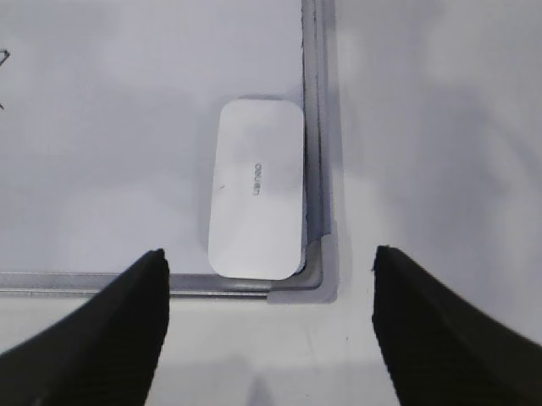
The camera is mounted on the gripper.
Getting the blackboard near 127,127 to the eraser near 257,199 means moving it which way on screen, right or left? Answer: right
The blackboard near 127,127 doesn't move. Which direction in the frame, up or down, does the eraser near 257,199 have to travel to reach it? Answer: up
Is the gripper's fingertip position past the blackboard near 127,127 after moving 20 inches forward? (Y/N) Answer: Y.
